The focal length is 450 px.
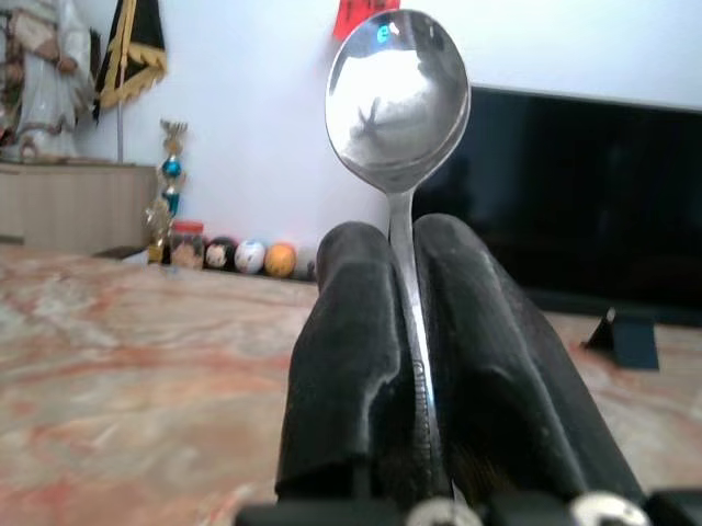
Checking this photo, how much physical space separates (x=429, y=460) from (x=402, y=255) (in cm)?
4.2

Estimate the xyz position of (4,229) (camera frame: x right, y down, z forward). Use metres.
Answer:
(-0.794, -0.065, 1.011)

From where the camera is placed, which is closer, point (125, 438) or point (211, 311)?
point (125, 438)

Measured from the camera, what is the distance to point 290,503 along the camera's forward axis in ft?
0.197

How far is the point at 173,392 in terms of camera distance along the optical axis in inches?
16.80

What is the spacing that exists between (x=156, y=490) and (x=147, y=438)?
0.063 metres

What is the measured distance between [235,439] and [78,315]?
1.193 feet

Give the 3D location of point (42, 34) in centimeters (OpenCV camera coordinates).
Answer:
(-89.3, -65.2, 127.9)

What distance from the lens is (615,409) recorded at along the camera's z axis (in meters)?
0.485

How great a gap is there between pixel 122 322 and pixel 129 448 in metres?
0.283

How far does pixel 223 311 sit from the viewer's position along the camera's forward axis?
2.186 ft

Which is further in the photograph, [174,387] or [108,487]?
[174,387]

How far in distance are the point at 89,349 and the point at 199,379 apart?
147 millimetres

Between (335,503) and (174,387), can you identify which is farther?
(174,387)

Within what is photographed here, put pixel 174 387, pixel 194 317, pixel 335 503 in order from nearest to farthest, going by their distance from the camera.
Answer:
pixel 335 503
pixel 174 387
pixel 194 317

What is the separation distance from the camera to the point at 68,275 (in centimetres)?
77.7

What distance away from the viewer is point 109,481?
1.004ft

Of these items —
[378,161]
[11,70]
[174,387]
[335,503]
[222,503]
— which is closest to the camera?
[335,503]

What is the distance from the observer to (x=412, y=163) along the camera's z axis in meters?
0.112

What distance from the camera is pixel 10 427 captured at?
353mm

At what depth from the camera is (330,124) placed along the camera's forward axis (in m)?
0.118

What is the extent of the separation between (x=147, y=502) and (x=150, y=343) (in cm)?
26.8

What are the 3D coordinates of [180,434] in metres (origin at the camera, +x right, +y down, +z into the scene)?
(-0.140, 0.148, 0.364)
